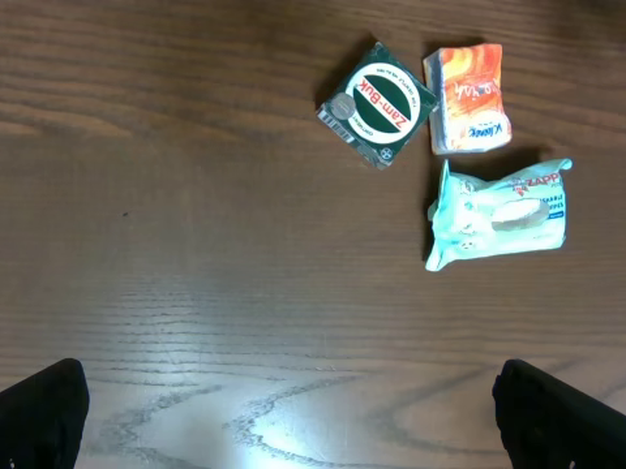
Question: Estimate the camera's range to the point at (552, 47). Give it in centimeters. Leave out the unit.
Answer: 35.3

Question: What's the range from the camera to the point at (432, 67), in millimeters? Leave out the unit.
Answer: 312

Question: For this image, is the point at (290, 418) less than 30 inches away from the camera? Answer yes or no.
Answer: Yes

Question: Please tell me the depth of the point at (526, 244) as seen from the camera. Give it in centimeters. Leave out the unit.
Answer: 32.5

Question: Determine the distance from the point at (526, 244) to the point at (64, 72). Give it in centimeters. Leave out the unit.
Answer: 35.2

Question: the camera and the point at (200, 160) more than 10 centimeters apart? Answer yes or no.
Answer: Yes

